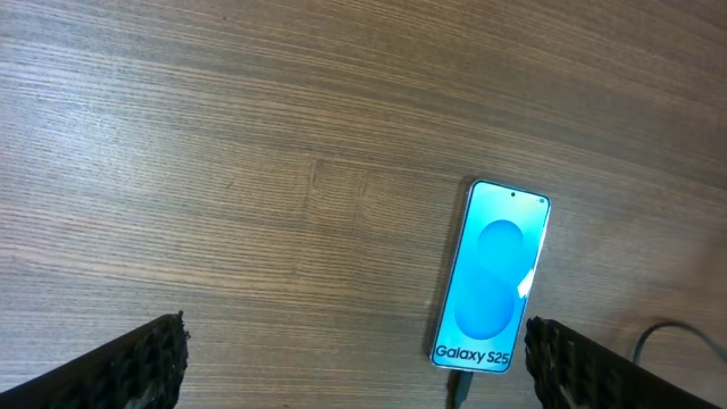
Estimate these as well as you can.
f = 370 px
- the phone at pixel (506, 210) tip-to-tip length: 14.4 cm
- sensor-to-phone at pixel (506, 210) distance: 28.0 cm
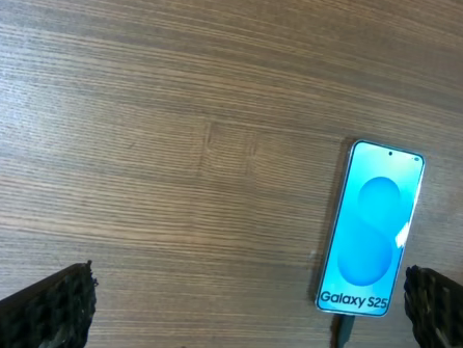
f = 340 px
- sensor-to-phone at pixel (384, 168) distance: 28.1 cm
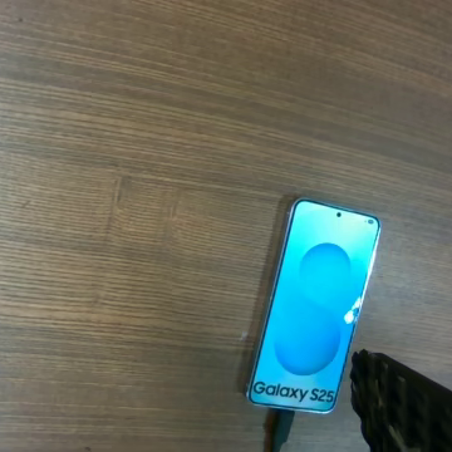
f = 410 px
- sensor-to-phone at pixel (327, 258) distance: 28.1 cm
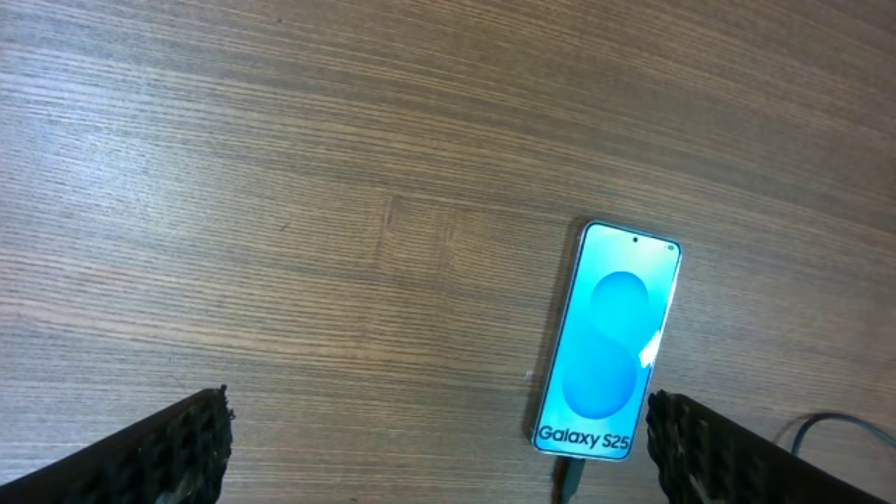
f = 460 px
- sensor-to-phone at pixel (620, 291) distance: 28.1 cm
